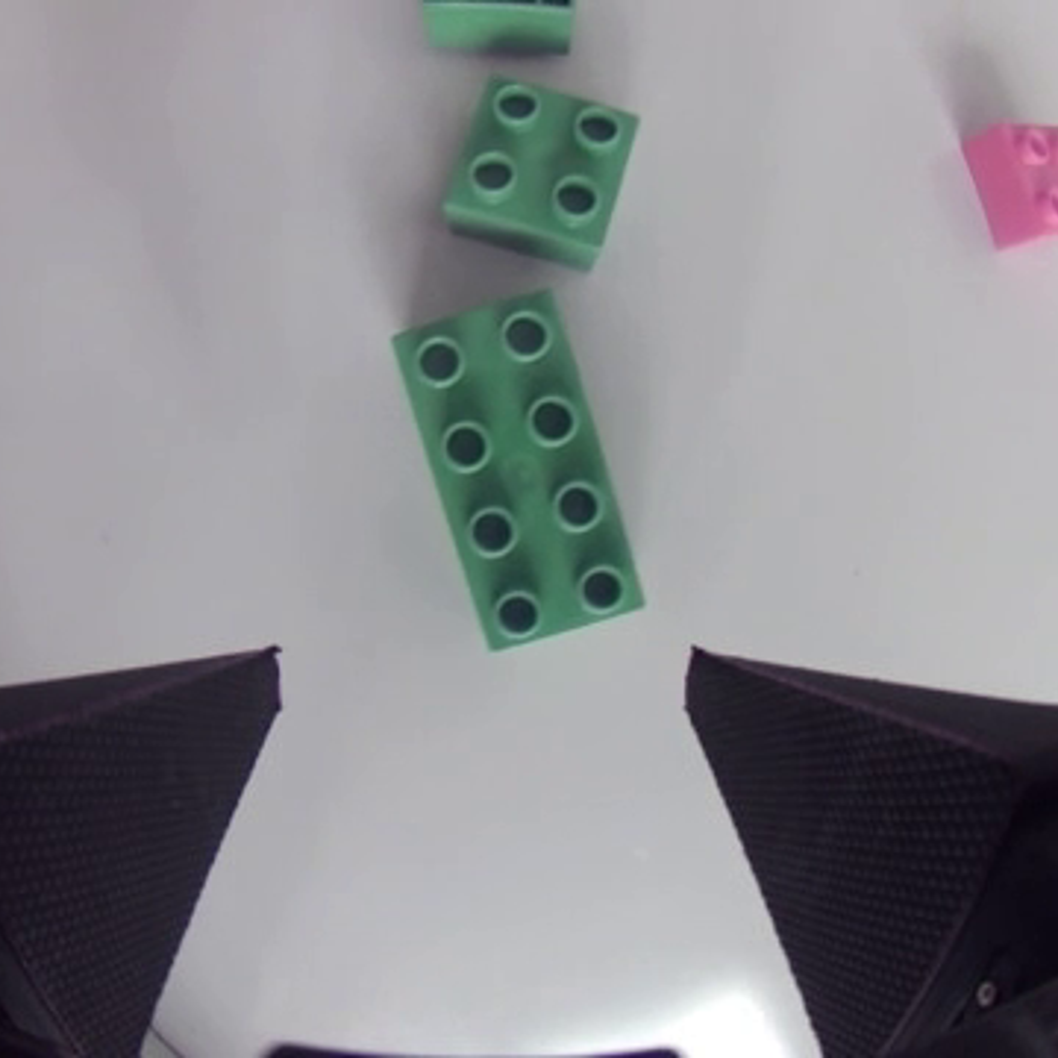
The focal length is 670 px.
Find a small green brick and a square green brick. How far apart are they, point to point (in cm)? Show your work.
Small green brick: pixel (489, 362), depth ~ 11.8 cm
Square green brick: pixel (527, 27), depth ~ 11.7 cm
Offset in the image plane ~ 7.6 cm
Depth offset = 11.8 - 11.7 = 0.1 cm
Distance = sqrt(offset in the image plane**2 + depth offset**2) = sqrt(7.6**2 + 0.1**2) = 7.6 cm
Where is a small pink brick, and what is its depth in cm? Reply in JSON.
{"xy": [1024, 195], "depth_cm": 11.5}
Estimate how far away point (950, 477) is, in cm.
13.9
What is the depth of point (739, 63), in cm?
13.0
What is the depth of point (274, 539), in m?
0.143
